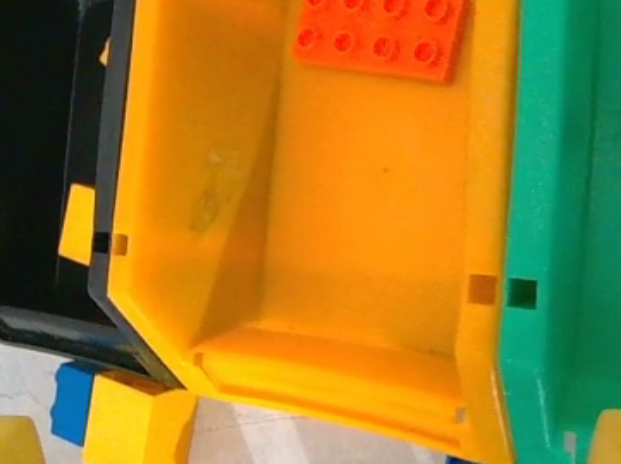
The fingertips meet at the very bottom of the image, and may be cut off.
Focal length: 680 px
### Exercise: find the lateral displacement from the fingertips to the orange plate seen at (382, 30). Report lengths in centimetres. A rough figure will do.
Right 3 cm

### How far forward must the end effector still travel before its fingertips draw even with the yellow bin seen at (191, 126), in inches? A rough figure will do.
6 in

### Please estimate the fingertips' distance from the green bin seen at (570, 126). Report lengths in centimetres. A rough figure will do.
11 cm

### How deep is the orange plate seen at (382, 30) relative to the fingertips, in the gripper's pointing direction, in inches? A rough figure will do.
7 in

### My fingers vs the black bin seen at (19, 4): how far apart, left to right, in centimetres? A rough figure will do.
Left 13 cm

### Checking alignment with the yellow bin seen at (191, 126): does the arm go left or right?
Left

